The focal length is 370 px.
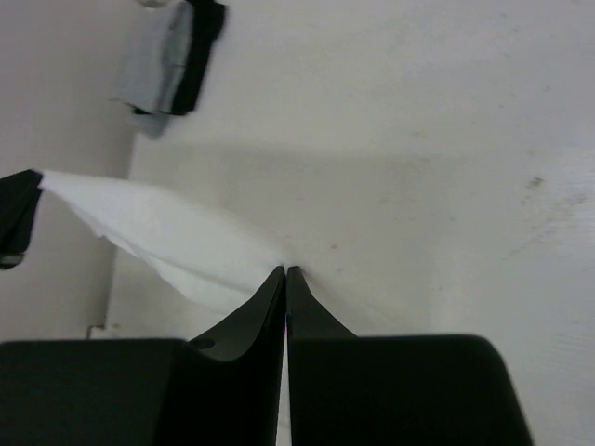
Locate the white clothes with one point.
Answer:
(177, 242)

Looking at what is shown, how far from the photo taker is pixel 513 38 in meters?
0.32

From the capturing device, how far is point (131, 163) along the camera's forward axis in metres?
0.76

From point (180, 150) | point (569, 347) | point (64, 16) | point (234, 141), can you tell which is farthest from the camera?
point (64, 16)

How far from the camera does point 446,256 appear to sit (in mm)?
328

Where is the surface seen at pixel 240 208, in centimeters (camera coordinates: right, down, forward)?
(-8.3, -2.5, 51.6)

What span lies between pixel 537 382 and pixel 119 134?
2.792 ft

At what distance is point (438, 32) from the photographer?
0.36 metres

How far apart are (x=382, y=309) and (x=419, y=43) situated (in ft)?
0.90

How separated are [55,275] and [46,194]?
6.28 inches

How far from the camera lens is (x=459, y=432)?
29 millimetres

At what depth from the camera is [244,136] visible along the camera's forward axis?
532 mm

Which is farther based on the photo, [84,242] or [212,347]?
[84,242]

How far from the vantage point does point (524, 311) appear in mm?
284

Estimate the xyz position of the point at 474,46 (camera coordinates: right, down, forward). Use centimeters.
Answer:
(16.4, -16.8, 33.8)

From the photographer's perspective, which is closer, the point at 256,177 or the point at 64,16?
the point at 256,177

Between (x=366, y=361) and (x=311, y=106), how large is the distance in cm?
45.5

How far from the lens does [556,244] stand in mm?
277
